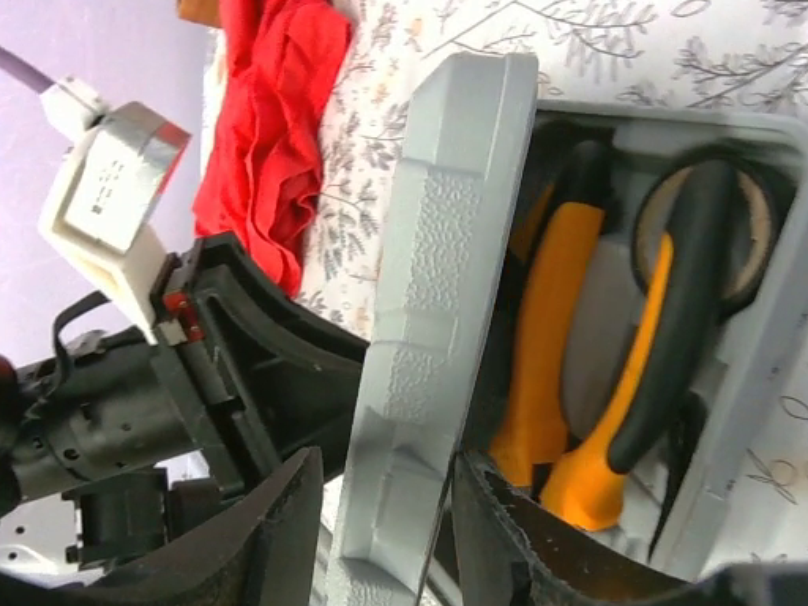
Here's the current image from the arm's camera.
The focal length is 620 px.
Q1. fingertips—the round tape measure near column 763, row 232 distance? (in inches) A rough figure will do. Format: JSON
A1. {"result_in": 4}

